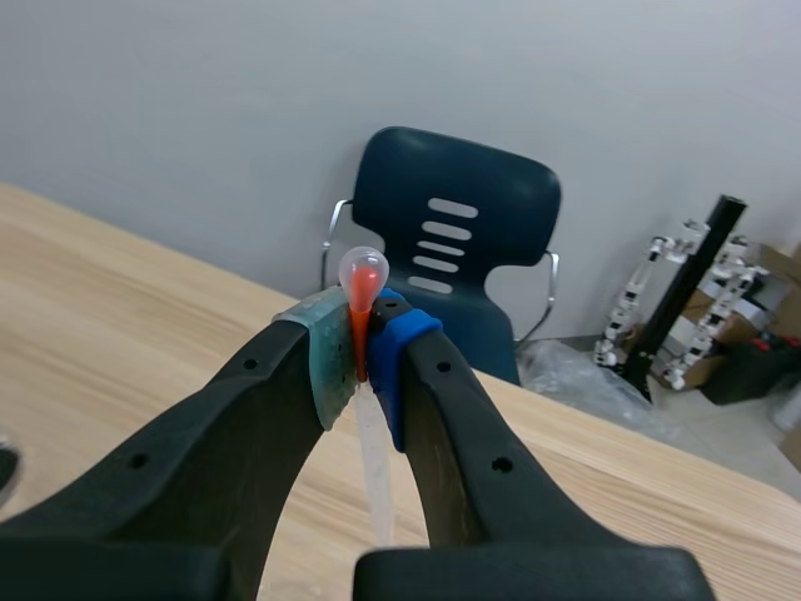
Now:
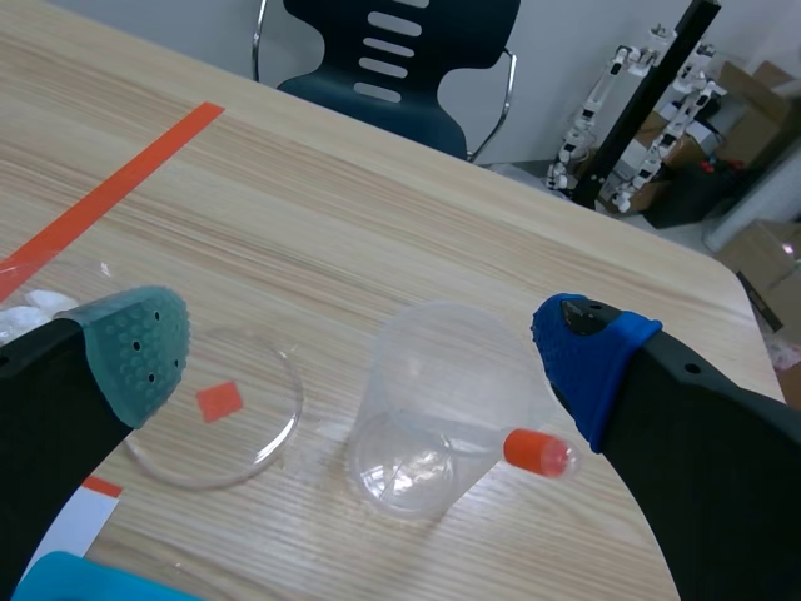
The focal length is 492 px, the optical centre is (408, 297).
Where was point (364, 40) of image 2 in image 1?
[418, 243]
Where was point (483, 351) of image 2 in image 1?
out of view
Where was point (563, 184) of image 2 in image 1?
[612, 361]
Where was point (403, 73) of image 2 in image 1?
[454, 268]
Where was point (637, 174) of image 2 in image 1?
[688, 351]
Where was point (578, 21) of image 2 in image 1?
[614, 217]
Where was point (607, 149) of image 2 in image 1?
[654, 327]
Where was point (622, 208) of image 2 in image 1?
[676, 385]
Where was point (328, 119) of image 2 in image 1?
hidden
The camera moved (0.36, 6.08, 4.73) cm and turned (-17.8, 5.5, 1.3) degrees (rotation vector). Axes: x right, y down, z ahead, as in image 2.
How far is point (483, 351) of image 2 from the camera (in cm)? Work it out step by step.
Same point in image 1: out of view, so can't triangulate
Depth by eye ≈ 22.3 cm
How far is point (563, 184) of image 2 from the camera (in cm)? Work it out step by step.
Same point in image 1: (612, 361)
Lens distortion: small
Corrected for the turn = (612, 361) rotated by (17.8, -5.5, -1.3) degrees = (560, 203)
Parallax in y = 203 - 184 = 19 px
Pixels from centre = 203 - 297 = -94 px
Depth = (focal length × move down - pixels from centre × move ahead) / parallax = (492 × 6.08 - (-94) × 4.73) / 19 = (2991.36 - (-444.62)) / 19 = 3435.98 / 19 = 180.8 cm
